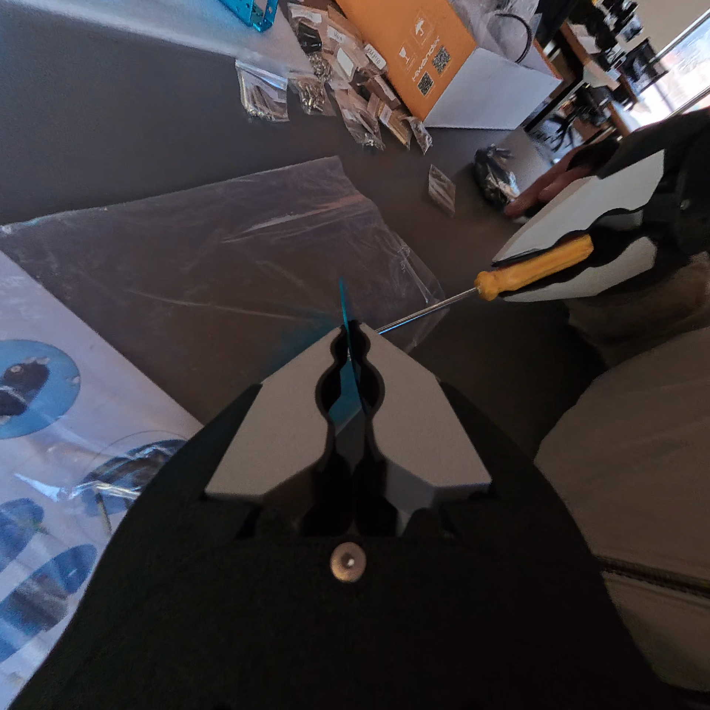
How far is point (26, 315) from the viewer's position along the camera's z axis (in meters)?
0.128

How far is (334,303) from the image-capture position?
0.698ft

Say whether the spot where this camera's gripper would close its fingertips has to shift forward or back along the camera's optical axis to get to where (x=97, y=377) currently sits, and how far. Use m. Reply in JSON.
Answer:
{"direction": "back", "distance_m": 0.020}

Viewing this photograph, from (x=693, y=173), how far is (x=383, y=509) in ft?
0.848

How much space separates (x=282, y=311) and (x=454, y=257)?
205mm

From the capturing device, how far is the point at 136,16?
20.3 centimetres

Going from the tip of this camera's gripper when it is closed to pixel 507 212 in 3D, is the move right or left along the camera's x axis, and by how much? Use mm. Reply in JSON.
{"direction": "right", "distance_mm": 108}

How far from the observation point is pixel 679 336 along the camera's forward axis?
27.7 cm

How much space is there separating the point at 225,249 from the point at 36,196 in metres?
0.084

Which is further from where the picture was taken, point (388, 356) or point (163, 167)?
point (163, 167)

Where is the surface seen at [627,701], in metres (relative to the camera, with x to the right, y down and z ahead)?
(0.034, 0.043, 0.037)

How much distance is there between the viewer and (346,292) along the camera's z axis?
22.1 cm

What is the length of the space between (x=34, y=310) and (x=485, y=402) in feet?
0.958

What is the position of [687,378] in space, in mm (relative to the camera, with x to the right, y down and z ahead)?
(263, 19, 236)

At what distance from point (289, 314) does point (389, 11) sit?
391 millimetres

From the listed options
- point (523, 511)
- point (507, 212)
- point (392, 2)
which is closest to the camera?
point (523, 511)

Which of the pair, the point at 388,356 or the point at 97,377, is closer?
the point at 388,356

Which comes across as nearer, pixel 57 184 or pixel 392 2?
pixel 57 184

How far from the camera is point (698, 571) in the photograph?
0.511 ft

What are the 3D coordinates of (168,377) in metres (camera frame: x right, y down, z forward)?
(-0.092, 0.011, 0.147)

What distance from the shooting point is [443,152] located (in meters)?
0.374

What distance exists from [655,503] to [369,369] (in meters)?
0.223

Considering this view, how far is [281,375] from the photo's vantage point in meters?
0.099

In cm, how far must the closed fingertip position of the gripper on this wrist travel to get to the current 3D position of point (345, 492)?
9.6

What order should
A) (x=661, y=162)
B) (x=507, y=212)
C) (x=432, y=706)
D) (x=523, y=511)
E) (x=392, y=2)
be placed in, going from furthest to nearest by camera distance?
(x=392, y=2) > (x=507, y=212) > (x=661, y=162) > (x=523, y=511) > (x=432, y=706)

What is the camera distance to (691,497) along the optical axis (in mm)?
179

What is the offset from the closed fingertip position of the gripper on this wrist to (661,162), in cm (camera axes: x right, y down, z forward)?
(16.8, -9.1, 1.0)
